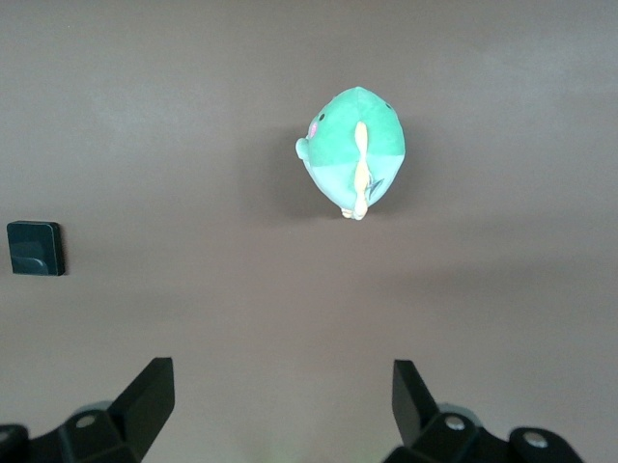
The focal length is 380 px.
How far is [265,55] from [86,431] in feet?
1.686

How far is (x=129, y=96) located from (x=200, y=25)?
14.3cm

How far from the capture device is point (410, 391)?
0.123 metres

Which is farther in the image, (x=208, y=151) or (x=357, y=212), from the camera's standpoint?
(x=208, y=151)

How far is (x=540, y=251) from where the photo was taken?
566 millimetres

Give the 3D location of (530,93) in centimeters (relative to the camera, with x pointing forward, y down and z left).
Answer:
(51.8, -19.6, -30.6)

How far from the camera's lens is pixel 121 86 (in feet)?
1.743

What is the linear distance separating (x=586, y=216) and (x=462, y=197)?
0.624 feet

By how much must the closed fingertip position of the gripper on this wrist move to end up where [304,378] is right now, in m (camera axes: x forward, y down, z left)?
(0.461, 0.184, 0.001)

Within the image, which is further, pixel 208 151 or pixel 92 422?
pixel 208 151

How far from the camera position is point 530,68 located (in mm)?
511

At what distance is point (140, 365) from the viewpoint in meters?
0.628

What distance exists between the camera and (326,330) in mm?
604

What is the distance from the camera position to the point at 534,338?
59.7 cm

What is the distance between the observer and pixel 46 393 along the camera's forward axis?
64.5 centimetres

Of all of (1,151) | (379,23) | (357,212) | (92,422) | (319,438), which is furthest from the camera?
(319,438)

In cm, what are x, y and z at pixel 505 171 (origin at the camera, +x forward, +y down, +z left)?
(54.2, -9.0, -28.3)

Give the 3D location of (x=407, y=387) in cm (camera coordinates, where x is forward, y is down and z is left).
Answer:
(12.6, 5.2, -3.2)

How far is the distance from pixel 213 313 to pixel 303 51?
1.371ft

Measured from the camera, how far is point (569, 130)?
527 mm

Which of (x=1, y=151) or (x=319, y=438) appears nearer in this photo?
(x=1, y=151)

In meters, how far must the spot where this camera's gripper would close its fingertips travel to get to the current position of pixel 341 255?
0.417

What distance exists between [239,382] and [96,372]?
24.9 centimetres

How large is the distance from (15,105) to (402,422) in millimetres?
669

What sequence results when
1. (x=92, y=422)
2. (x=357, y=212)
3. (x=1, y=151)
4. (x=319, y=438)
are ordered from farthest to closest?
1. (x=319, y=438)
2. (x=1, y=151)
3. (x=357, y=212)
4. (x=92, y=422)

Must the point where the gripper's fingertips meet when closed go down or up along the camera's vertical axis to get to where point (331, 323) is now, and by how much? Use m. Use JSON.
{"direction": "down", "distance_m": 0.086}

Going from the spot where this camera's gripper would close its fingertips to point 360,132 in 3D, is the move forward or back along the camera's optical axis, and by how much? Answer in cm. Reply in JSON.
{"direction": "forward", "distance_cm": 19.5}
